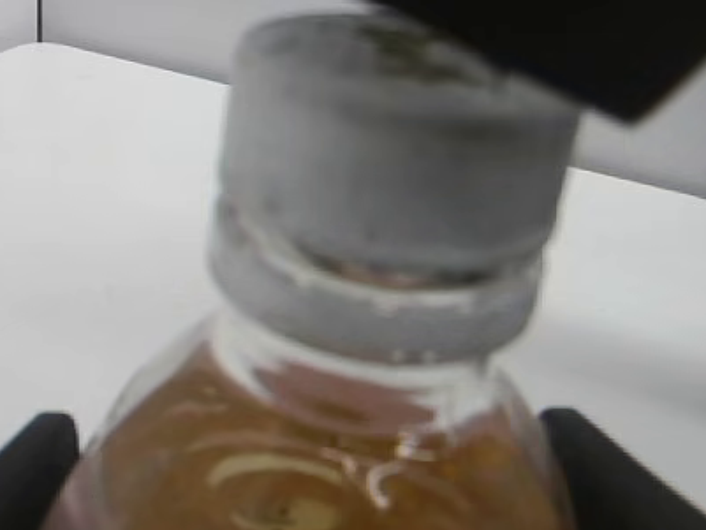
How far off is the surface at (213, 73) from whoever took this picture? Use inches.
28.5 inches
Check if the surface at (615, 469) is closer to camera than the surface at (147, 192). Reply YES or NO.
YES
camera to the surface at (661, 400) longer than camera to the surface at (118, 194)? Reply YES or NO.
NO
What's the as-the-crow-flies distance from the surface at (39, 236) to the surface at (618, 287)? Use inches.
12.8 inches
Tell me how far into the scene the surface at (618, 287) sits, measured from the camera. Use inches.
20.0 inches
